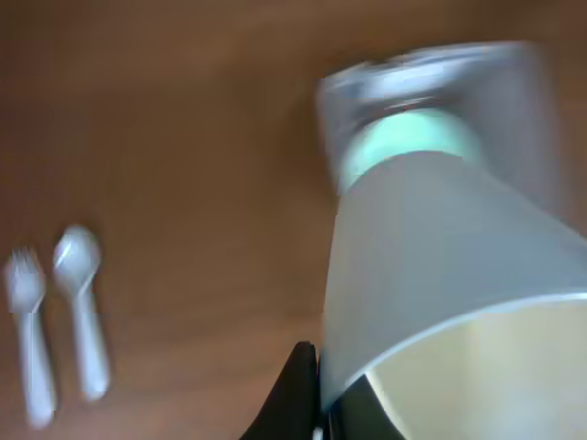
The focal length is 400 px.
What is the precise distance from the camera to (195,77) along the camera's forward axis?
0.41 m

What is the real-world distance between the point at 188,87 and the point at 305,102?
0.12 m

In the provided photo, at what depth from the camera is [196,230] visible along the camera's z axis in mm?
408

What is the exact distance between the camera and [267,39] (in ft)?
1.35

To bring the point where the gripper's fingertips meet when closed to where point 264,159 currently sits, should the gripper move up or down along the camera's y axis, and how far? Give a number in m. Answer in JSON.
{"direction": "up", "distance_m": 0.096}

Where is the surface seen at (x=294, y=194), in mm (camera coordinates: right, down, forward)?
(1, -26, 412)

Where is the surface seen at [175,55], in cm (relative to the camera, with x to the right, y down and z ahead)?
(-11.8, -16.5, 40.9)

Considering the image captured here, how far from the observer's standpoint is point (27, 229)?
402mm

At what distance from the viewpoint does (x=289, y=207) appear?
412mm

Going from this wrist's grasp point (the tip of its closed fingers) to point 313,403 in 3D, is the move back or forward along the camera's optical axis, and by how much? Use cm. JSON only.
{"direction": "back", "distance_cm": 2.6}

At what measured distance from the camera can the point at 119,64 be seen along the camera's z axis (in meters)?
0.41

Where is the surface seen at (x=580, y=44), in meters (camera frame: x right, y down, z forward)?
(0.329, -0.202, 0.426)

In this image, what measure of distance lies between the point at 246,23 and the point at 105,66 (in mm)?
146

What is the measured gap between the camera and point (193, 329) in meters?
0.41

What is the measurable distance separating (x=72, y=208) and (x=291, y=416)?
406 millimetres

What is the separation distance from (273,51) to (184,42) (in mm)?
90

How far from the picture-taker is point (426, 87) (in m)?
0.39

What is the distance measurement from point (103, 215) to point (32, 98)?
0.13 m

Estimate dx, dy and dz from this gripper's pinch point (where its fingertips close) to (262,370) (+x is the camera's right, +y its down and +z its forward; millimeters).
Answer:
(-38, 120, 314)

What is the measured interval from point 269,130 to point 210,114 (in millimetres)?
61

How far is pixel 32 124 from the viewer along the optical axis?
40.4 cm

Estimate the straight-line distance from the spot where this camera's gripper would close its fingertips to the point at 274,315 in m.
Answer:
0.32
